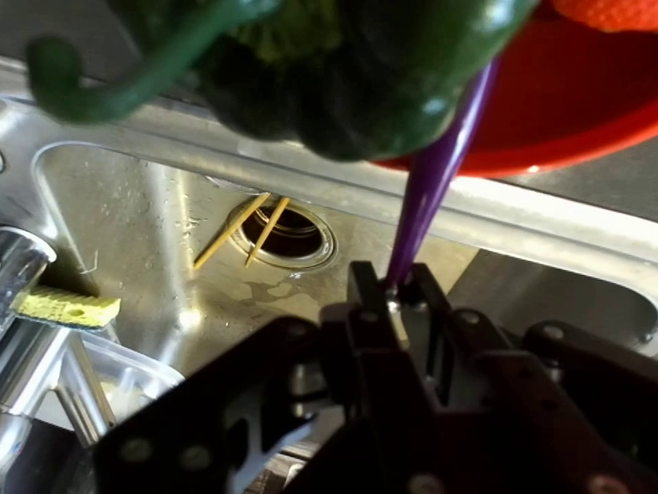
For this image, determine the depth of the long purple handle near x=433, y=172. Tell me briefly.
The camera is 13.2 cm from the long purple handle near x=433, y=172.
What's the distance between the dark green pepper near x=335, y=83 and the bowl near x=589, y=141? Tell me briefly.
Roughly 8.7 cm.
is the point at x=495, y=110 nearer to camera compared to the dark green pepper near x=335, y=83
(Y/N)
N.
the point at x=72, y=293 vs the bowl near x=589, y=141, which is further away
Tell me briefly.
the point at x=72, y=293
Please report the distance between the lens and the point at x=443, y=307. Tell me briefly.
Its depth is about 14.0 cm.
